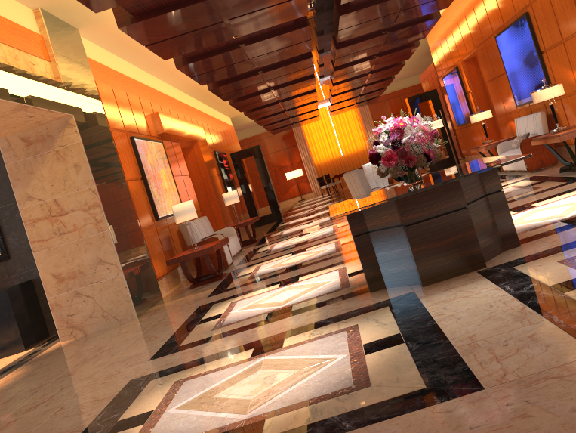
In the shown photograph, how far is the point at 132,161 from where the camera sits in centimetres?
1085

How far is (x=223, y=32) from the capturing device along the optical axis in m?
8.93

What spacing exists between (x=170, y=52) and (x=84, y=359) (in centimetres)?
431

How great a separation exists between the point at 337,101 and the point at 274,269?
15.2m

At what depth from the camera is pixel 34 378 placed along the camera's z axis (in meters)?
6.84

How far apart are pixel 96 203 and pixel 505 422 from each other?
7.06 m

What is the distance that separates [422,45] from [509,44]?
36.1 ft

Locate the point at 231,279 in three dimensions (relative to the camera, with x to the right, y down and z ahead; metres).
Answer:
(-0.80, 0.90, 9.70)

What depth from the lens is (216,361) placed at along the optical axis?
16.4 ft

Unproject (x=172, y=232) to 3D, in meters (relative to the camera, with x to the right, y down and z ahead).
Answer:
(-2.04, 0.27, 12.02)

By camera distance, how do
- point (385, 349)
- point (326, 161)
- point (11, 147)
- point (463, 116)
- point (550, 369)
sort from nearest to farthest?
point (550, 369), point (385, 349), point (11, 147), point (463, 116), point (326, 161)

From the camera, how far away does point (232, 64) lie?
11325mm

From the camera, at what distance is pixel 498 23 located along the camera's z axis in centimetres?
1236

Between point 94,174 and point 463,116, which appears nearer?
point 94,174

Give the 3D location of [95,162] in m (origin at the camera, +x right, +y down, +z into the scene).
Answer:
(-2.54, -0.72, 8.92)

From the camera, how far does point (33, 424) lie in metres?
4.94

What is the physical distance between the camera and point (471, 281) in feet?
16.0

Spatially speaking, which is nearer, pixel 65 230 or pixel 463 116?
pixel 65 230

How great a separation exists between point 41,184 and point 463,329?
6524 millimetres

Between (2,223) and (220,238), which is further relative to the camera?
(220,238)

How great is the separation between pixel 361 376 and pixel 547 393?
3.77 ft

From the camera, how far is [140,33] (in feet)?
25.7

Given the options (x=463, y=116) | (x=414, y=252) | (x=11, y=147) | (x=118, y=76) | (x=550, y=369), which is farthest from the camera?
(x=463, y=116)
